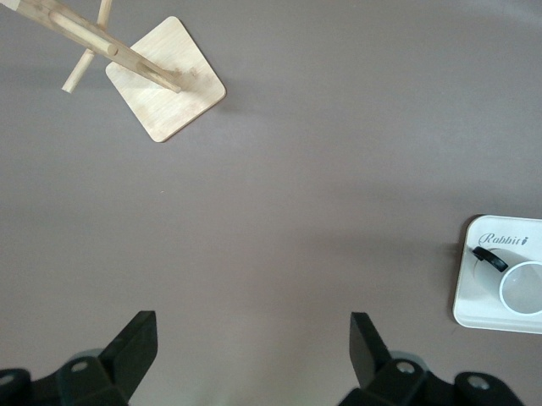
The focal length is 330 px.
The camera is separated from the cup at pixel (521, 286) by 24 inches.
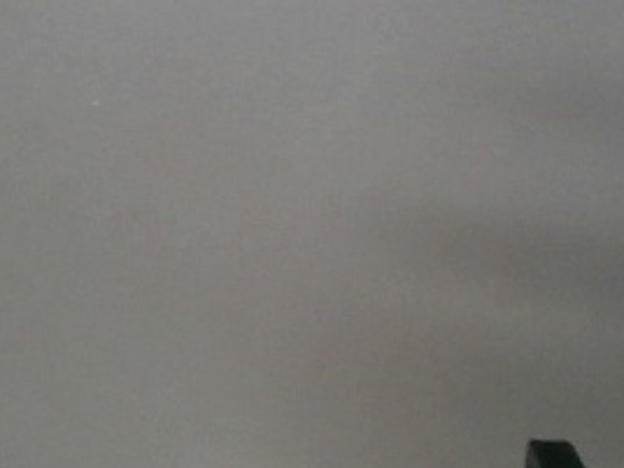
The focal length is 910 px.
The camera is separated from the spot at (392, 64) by 22 inches.
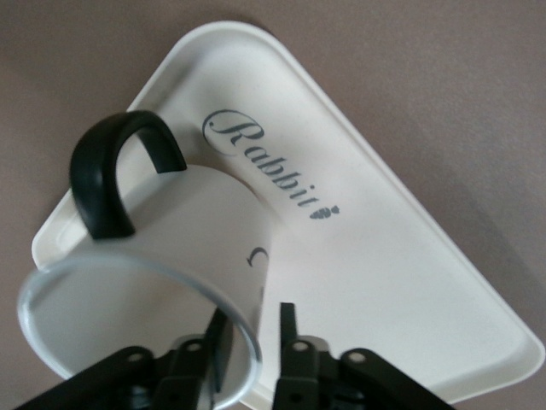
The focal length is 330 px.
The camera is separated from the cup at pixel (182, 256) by 4 inches.
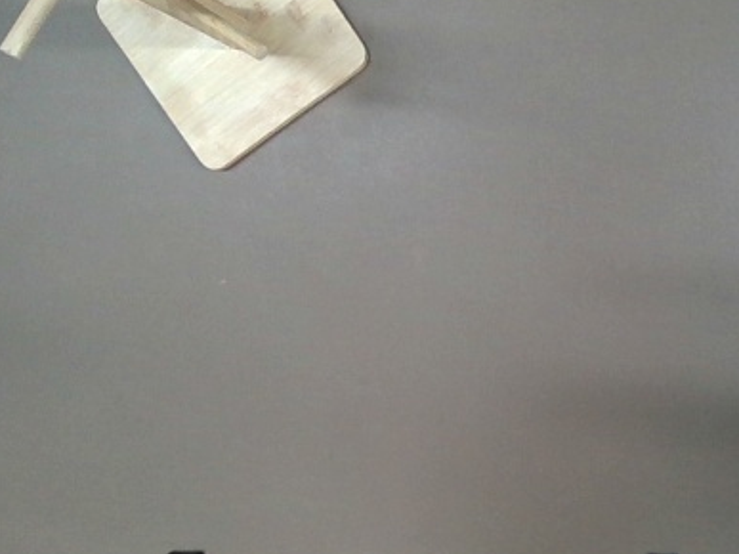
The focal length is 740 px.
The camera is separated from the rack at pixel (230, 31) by 20 inches.
